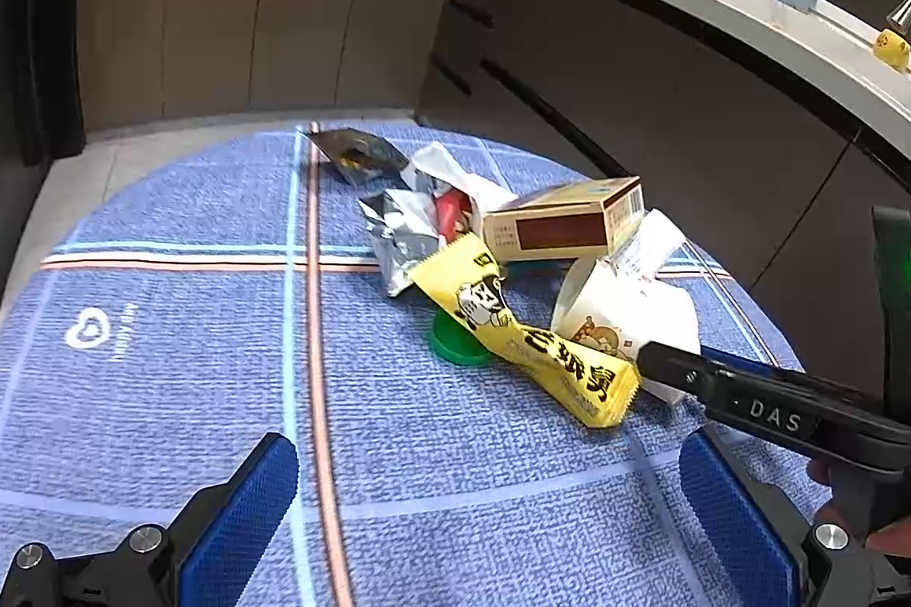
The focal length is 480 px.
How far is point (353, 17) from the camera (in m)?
1.288
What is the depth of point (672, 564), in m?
0.189
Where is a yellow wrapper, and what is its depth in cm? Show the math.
Position in the image: (590, 383)
Edges: (435, 254), (626, 410)
Size in pixels = √((626 - 435)² + (410 - 254)²) = 247 px
Actual size ≈ 12.1 cm
Depth = focal length × actual size / size in pixels = 480 × 12.1 / 247 = 23.5 cm
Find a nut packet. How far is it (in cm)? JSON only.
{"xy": [358, 156], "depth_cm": 31.6}
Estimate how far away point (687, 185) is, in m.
0.771
